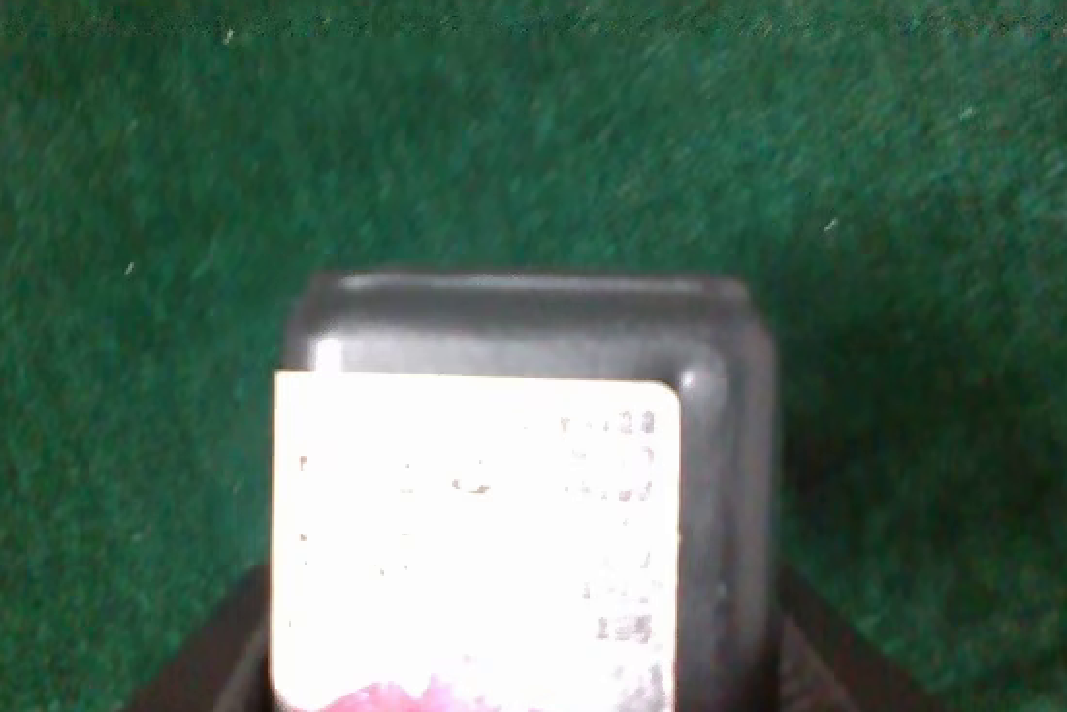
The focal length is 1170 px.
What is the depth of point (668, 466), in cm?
9.0
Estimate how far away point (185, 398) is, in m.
0.309
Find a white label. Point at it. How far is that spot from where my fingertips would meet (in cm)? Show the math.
Where the fingertips would meet: at (504, 641), depth ≈ 12.4 cm
White label: at (468, 520), depth ≈ 9.0 cm
Ahead = object depth − fingertip depth = 9.0 − 12.4 = -3.4 cm
Right of the fingertips ≈ -0.4 cm
Down from the fingertips ≈ -1.7 cm
Straight-line distance = √(ahead² + right² + down²) = √((-3.4)² + (-0.4)² + (-1.7)²) = 3.8 cm
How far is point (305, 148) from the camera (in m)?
0.307
